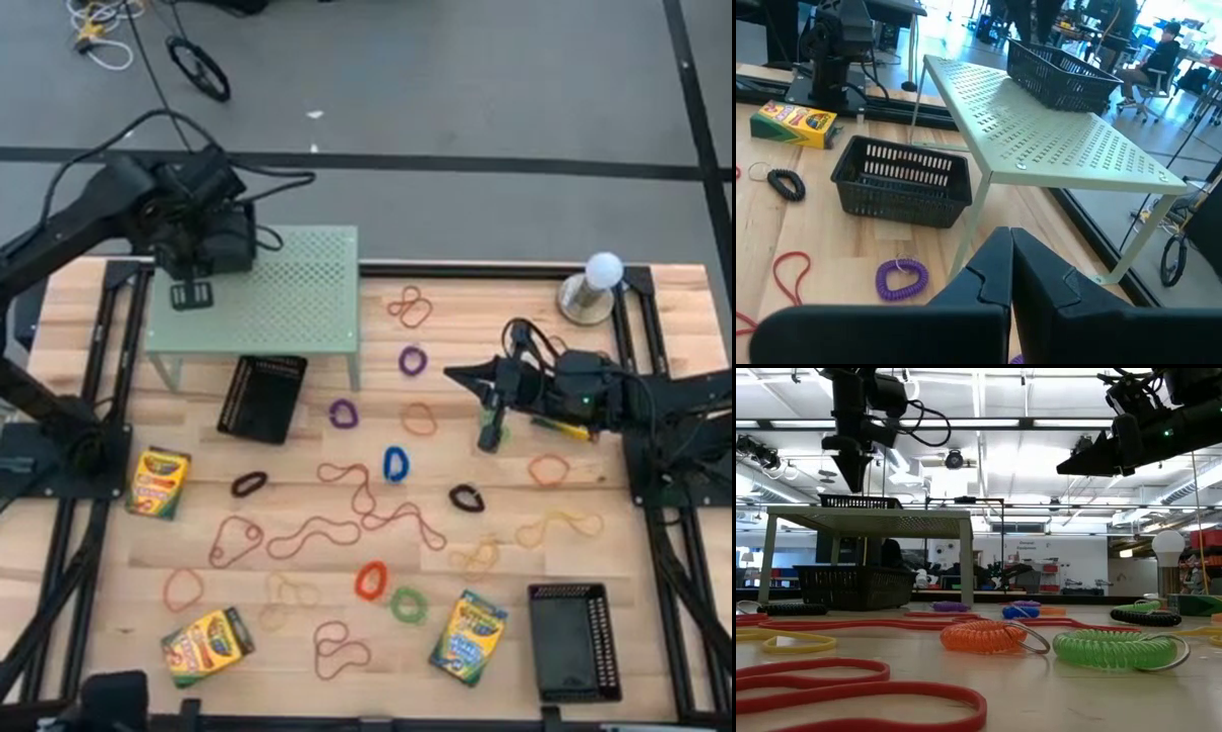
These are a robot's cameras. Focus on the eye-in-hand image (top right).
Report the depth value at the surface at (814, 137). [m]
About 0.471 m.
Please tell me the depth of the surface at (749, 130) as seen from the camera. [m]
About 0.470 m.
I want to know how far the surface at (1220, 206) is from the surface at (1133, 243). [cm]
About 215.1 cm.
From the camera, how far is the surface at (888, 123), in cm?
About 60.9 cm.
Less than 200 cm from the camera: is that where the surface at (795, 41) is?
Yep.
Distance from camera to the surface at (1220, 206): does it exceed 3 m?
Nope.
